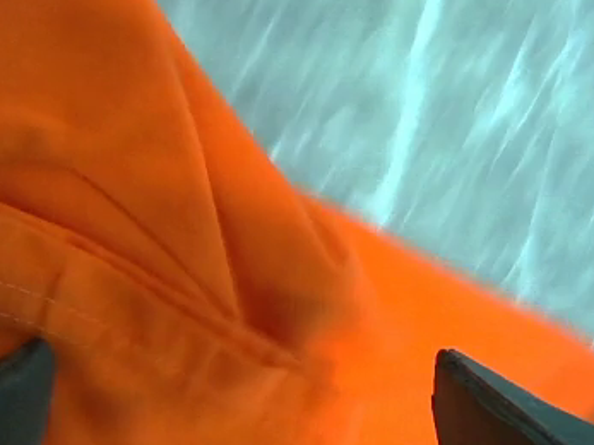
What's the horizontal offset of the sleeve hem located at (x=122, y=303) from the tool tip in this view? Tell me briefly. Roughly 26 millimetres left.
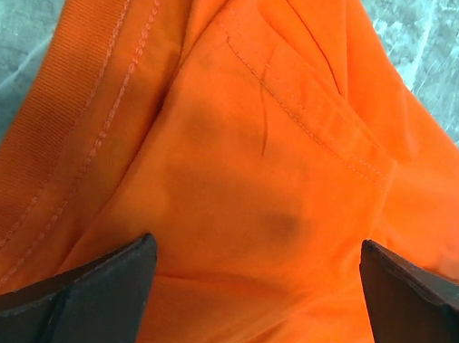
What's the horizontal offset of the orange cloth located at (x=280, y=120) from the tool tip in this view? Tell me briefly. Roughly 10 millimetres right.
